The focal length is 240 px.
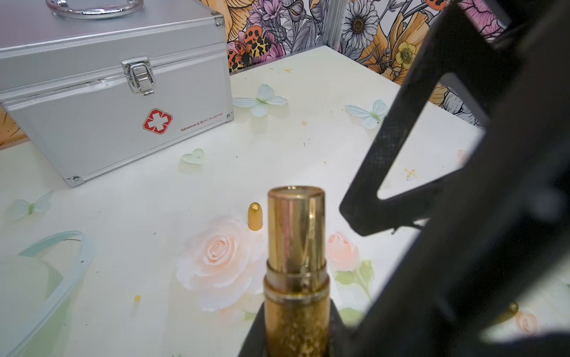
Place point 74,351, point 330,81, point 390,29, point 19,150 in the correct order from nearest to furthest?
point 74,351, point 19,150, point 330,81, point 390,29

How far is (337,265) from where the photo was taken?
0.294 m

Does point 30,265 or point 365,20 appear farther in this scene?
point 365,20

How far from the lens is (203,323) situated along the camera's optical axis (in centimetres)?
24.8

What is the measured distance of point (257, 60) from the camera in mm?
643

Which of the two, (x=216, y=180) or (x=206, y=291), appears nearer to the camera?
(x=206, y=291)

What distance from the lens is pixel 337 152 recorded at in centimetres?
42.5

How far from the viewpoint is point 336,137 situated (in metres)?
0.452

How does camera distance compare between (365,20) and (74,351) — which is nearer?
(74,351)

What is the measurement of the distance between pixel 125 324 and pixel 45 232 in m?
0.154

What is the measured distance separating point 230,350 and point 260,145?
11.05 inches

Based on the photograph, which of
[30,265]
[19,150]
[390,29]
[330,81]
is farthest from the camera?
[390,29]

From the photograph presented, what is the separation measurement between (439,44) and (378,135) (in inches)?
1.30

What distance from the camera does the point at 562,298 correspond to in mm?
282

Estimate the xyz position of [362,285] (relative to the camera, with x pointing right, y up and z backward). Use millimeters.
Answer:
(92, -118, -279)

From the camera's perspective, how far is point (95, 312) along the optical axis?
0.820ft

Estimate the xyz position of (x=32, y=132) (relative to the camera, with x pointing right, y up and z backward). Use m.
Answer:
(-0.272, 0.047, -0.278)

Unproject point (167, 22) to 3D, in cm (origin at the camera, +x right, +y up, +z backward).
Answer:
(-14.4, 18.0, -30.6)

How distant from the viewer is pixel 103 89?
297mm

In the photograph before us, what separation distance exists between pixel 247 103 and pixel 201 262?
0.315 meters

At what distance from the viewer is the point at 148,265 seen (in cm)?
28.2

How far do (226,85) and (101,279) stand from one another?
0.979 feet

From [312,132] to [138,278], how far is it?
33.4cm
